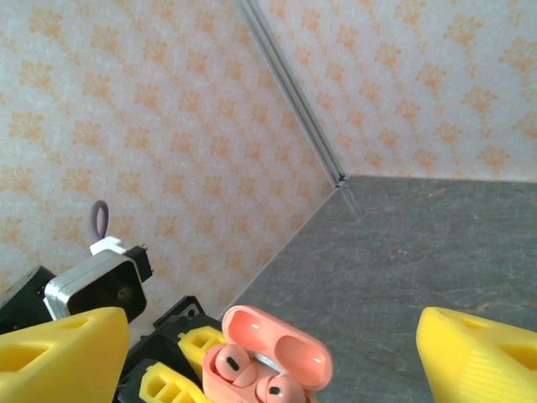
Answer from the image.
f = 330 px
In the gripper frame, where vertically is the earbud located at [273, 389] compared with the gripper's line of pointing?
Down: 6.6 cm
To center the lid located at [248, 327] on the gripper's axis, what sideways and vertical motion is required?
Left: 1.2 cm and down: 5.9 cm
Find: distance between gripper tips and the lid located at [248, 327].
About 8.0 cm
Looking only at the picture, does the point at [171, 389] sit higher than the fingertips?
No
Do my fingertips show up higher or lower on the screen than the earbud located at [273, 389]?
Higher
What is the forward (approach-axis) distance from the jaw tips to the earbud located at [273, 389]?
About 2.4 cm
